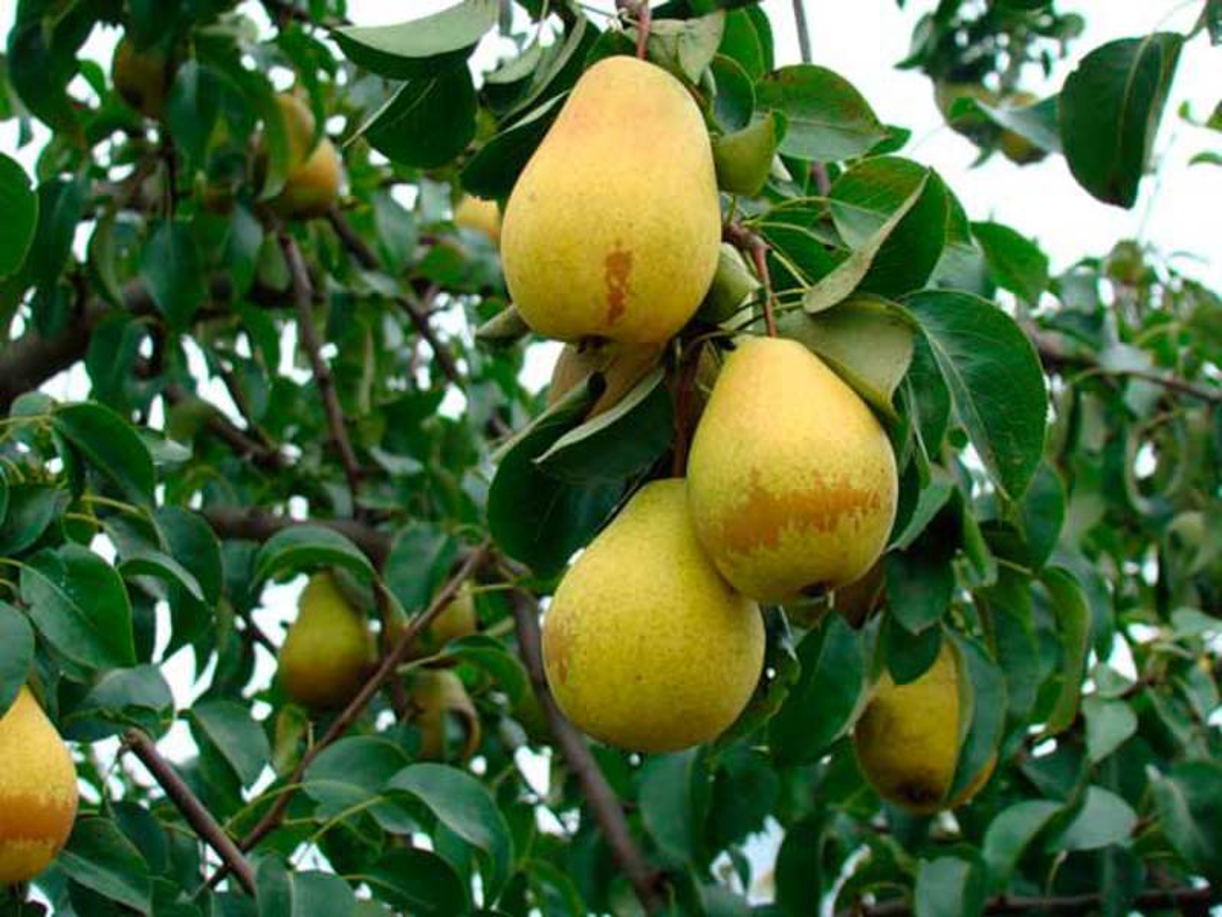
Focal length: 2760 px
the ripe pear at (x=614, y=210) depth estimate (cm):
89.9
lens-to-leaf at (x=989, y=381) distance (cm):
96.8
farther of the brown branch at (x=359, y=703) and the twig at (x=320, y=362):
twig
nearest pick (the point at (x=839, y=454), the cluster of pears at (x=353, y=656)):
point at (x=839, y=454)
dist the twig at (x=320, y=362) to the leaf at (x=989, y=381) (cm):
73.0
the point at (x=987, y=388) depth estimate (cm):
96.9
nearest to cam (the point at (x=306, y=194)|the point at (x=909, y=254)):
point at (x=909, y=254)
